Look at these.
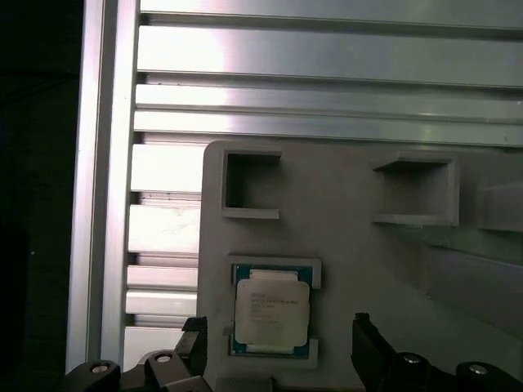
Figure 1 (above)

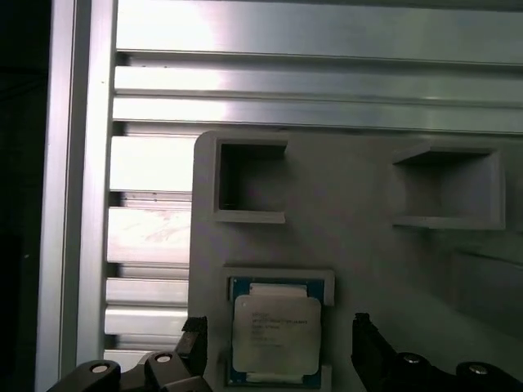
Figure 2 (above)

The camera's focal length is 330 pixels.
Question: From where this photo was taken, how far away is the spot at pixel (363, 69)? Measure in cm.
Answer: ~18.5 centimetres

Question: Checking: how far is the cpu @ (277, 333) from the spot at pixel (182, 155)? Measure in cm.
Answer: ~10.7 centimetres

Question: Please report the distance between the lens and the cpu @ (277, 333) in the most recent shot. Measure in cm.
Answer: ~15.8 centimetres

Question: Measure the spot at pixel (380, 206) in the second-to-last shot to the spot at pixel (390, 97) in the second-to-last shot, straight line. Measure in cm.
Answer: ~7.4 centimetres

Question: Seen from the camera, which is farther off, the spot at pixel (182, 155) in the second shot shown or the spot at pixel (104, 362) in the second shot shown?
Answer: the spot at pixel (182, 155) in the second shot shown

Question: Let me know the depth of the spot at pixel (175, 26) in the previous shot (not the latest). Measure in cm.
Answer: ~21.7 centimetres

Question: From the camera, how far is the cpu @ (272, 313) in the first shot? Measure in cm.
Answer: ~18.9 centimetres

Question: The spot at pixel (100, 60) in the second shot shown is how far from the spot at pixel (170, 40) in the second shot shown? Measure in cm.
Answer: ~4.2 centimetres

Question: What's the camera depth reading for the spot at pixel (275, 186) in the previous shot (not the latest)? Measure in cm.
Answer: ~20.6 centimetres

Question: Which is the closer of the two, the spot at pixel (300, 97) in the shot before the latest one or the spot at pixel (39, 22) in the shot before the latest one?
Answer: the spot at pixel (300, 97) in the shot before the latest one

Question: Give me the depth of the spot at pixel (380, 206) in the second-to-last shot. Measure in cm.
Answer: ~20.6 centimetres

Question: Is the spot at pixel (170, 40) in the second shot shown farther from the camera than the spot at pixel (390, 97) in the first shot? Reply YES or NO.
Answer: NO

